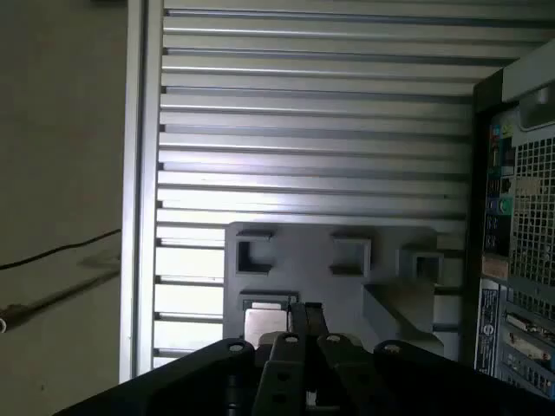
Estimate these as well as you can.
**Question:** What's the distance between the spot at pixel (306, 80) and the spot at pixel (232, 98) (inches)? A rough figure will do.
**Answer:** Close to 3 in.

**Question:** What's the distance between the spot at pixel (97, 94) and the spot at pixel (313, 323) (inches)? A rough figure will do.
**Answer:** Close to 51 in.

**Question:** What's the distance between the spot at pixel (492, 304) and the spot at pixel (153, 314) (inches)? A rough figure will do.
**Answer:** Close to 14 in.

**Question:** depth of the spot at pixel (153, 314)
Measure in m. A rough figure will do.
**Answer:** Approximately 0.36 m.

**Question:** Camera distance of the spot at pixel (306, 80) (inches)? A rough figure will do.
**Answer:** 14 in, roughly.

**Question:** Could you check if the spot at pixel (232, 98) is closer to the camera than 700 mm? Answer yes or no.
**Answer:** Yes

